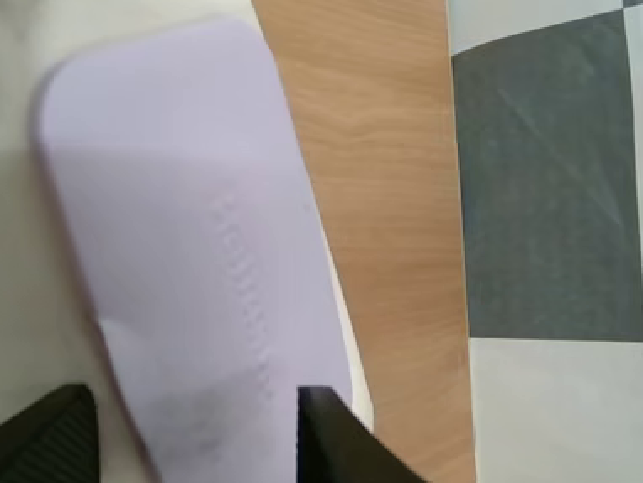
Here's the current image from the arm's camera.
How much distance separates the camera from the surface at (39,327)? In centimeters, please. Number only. 12.3
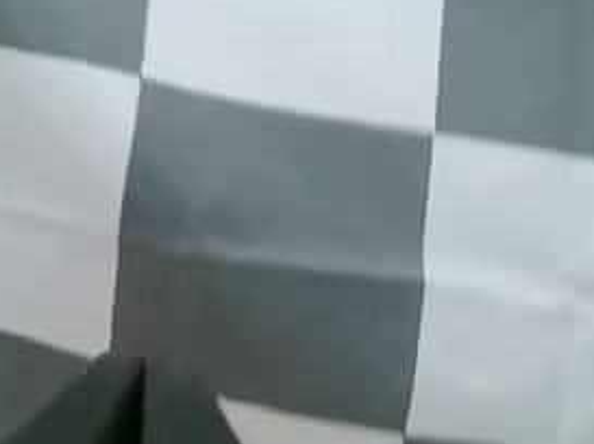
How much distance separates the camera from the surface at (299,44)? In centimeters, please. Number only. 42.3
